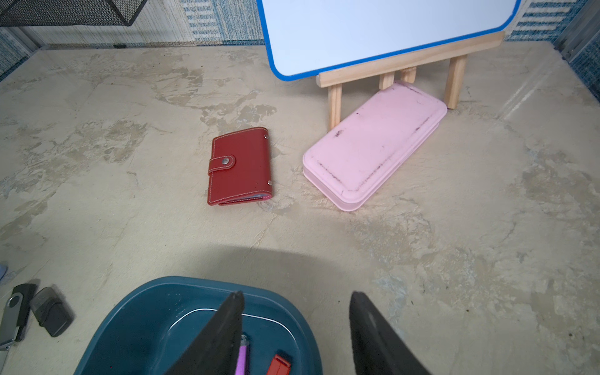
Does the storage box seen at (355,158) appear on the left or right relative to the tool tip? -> Pretty sure it's right.
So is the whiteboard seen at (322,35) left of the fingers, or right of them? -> The answer is right.
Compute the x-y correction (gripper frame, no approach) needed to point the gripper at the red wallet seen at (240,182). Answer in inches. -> The gripper should go 2.8 in to the left and 1.1 in down.
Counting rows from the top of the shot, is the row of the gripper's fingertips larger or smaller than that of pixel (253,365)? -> The row number is smaller for the gripper's fingertips.
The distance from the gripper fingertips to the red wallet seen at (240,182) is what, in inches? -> approx 7.5 in
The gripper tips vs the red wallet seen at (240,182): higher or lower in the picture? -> In the picture, the gripper tips appear lower than the red wallet seen at (240,182).
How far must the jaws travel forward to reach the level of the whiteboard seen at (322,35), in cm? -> 21.3 cm along the approach axis.
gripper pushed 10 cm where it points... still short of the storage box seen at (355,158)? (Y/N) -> Y
